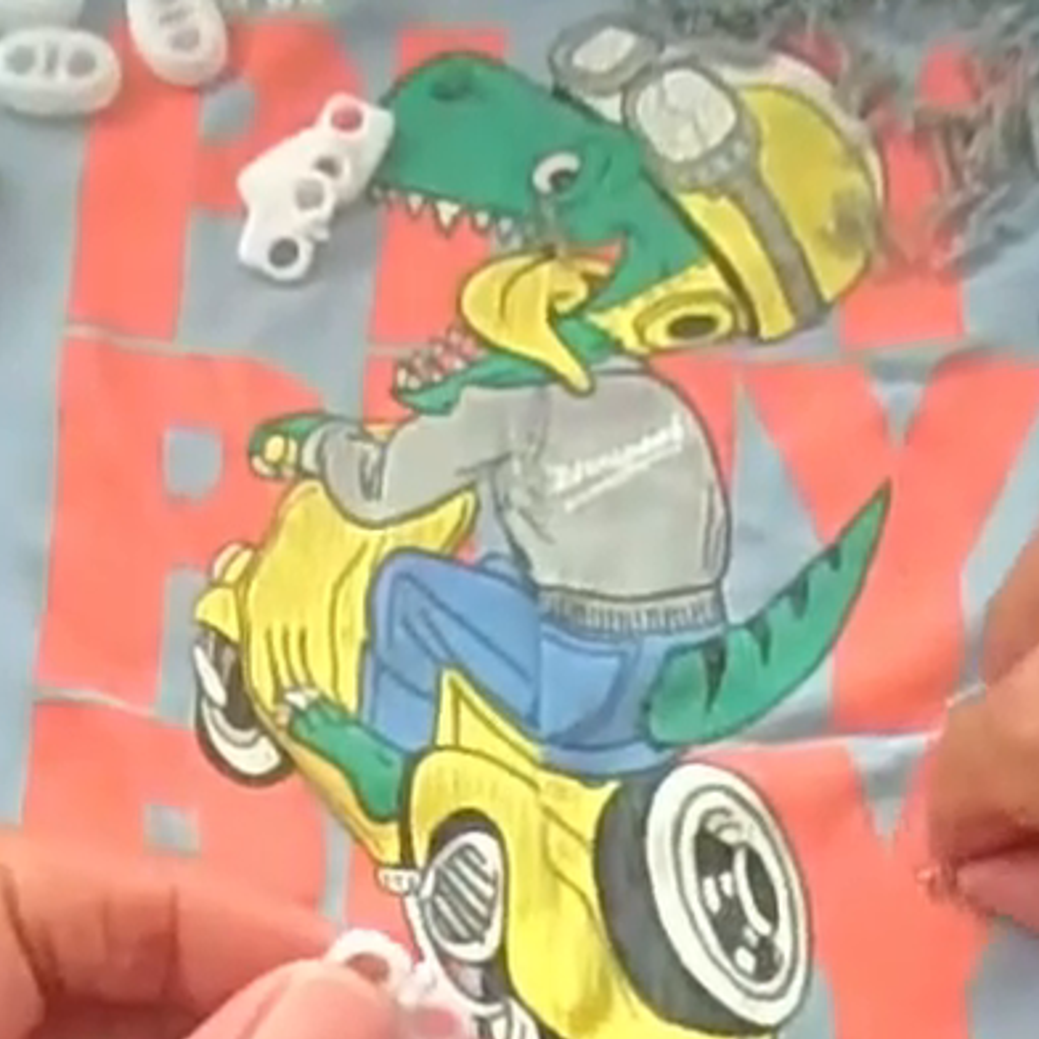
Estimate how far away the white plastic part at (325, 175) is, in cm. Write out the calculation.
Edge pixels: (363, 98), (244, 266)
Actual size ≈ 3.4 cm
Apparent size = sqrt((363 - 244)^2 + (266 - 98)^2) = 206 px
Focal length ≈ 1910 px
Distance = focal length * actual size / apparent size = 1910 * 3.4 / 206 = 31.5 cm
